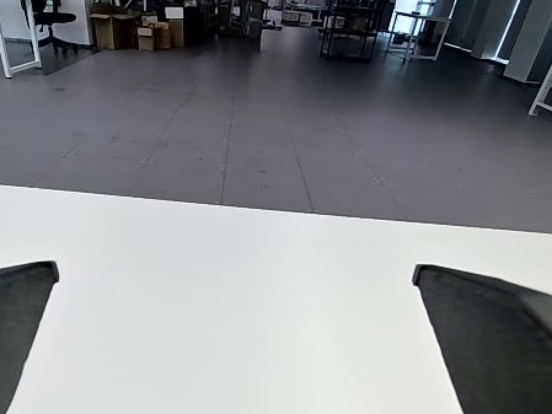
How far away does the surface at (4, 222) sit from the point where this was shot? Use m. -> 0.341 m
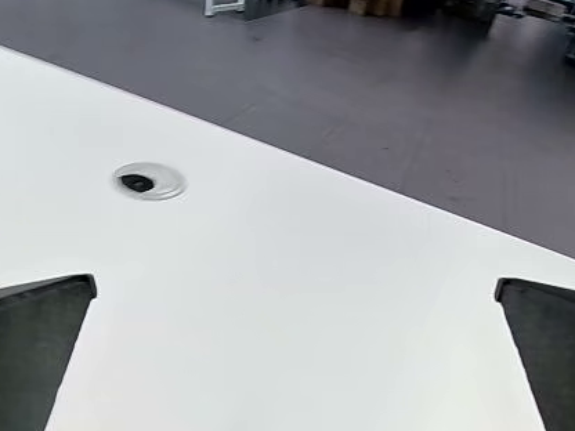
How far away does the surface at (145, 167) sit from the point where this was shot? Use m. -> 0.379 m
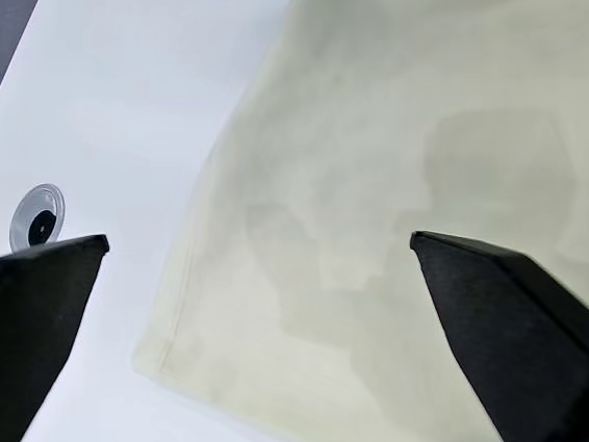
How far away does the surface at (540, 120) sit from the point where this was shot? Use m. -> 0.148 m
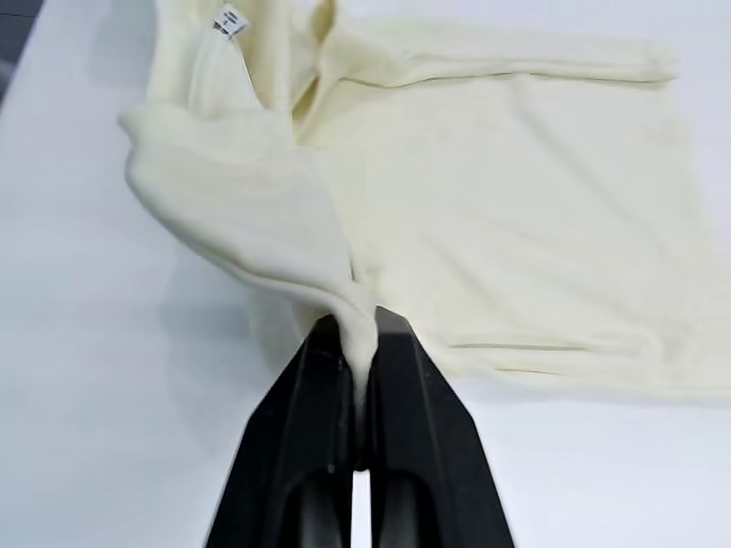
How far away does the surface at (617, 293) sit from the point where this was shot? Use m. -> 0.224 m
